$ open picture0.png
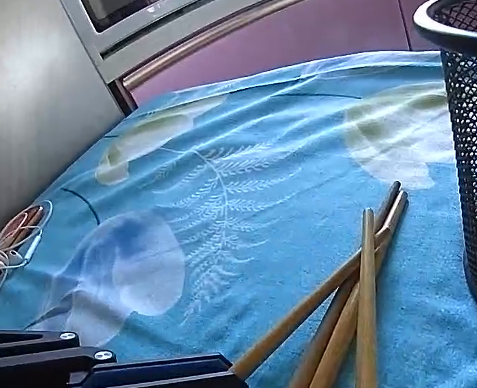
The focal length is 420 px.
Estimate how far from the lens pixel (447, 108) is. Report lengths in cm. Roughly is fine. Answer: around 24 cm
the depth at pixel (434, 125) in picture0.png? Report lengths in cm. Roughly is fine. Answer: around 23 cm
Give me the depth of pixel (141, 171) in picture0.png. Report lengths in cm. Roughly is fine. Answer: around 37 cm
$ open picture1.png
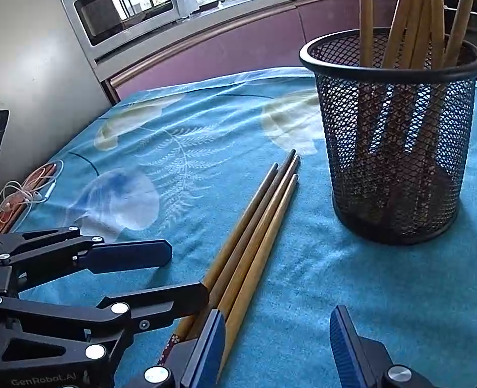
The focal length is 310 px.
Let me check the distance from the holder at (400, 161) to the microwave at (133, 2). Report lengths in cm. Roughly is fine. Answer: around 97 cm
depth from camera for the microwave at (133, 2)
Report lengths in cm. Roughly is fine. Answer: around 78 cm
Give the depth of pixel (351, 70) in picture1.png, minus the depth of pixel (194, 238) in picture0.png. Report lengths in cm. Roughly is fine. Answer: -14 cm
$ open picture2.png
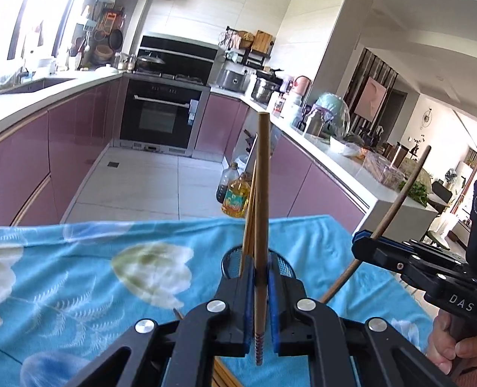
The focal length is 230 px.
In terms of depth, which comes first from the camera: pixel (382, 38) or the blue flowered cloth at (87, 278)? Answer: the blue flowered cloth at (87, 278)
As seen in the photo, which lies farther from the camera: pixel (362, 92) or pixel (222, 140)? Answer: pixel (362, 92)
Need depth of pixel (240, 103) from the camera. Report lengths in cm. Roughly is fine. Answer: around 227 cm
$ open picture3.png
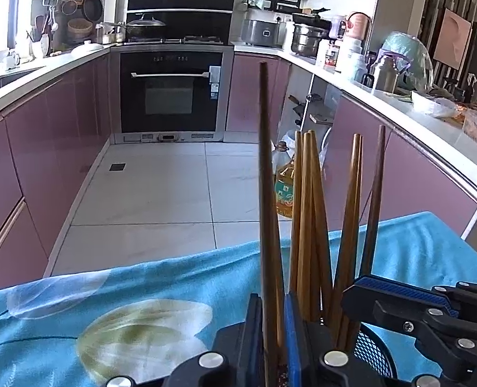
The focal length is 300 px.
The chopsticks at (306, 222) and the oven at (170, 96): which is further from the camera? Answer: the oven
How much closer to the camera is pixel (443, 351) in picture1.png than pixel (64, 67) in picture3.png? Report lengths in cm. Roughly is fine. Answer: 105 cm
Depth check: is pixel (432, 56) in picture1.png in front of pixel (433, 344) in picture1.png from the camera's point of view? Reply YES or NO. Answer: NO
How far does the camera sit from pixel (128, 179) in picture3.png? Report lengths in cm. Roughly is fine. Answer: around 184 cm
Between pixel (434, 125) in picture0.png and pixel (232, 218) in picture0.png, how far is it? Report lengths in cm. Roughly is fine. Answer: around 13 cm
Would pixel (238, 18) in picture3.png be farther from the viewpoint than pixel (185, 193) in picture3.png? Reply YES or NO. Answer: YES
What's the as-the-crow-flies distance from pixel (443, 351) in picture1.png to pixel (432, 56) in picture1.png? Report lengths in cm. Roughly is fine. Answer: around 15 cm
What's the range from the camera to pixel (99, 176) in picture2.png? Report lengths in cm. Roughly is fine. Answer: around 167 cm
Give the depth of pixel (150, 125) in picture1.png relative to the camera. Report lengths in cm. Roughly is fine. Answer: around 40 cm
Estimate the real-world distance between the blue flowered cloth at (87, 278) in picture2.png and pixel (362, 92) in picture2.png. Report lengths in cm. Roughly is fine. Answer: around 403 cm
